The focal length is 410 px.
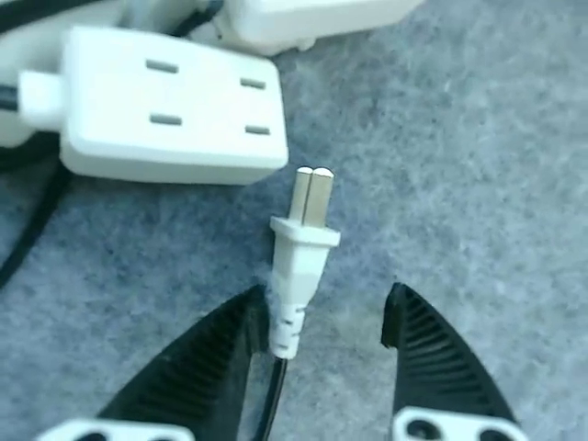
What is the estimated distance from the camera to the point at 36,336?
12.5 cm

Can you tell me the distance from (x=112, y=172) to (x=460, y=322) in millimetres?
118

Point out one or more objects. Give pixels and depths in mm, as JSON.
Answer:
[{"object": "white two-prong plug", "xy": [298, 261], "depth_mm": 122}, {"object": "grey carpeted worktop", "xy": [478, 184], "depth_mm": 138}, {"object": "white outlet block", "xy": [156, 116], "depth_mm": 91}]

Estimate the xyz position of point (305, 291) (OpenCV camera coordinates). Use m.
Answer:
(0.000, 0.021, 0.125)

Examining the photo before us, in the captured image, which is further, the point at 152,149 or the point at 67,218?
the point at 67,218

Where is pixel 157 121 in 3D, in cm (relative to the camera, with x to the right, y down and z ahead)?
(-3.3, -2.2, 9.3)

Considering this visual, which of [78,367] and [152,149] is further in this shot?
[78,367]

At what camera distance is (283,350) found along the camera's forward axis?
131mm

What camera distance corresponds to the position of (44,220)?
122 mm

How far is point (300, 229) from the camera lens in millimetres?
120

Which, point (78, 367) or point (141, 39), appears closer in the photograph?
point (141, 39)

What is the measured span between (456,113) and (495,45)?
0.078 ft

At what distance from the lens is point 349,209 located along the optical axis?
134 mm

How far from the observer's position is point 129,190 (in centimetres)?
12.6

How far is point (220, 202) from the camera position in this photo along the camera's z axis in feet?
0.425

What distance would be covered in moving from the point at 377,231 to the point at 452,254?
27 mm

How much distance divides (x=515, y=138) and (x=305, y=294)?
0.086m

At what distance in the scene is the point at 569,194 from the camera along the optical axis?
0.459 ft
